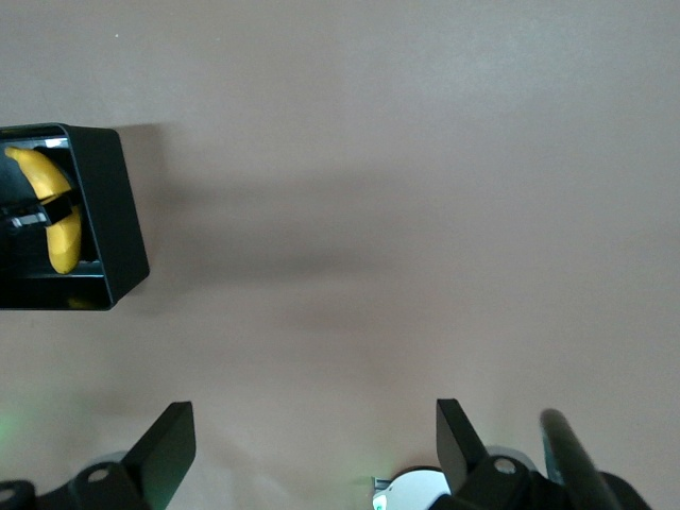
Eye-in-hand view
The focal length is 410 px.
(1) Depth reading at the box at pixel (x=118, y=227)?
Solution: about 0.562 metres
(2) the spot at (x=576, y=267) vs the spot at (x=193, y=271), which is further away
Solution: the spot at (x=193, y=271)
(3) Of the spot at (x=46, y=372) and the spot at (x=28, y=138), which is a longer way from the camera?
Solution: the spot at (x=46, y=372)
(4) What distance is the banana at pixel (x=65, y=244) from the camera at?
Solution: about 0.554 metres
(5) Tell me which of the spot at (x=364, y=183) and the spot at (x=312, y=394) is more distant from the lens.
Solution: the spot at (x=312, y=394)
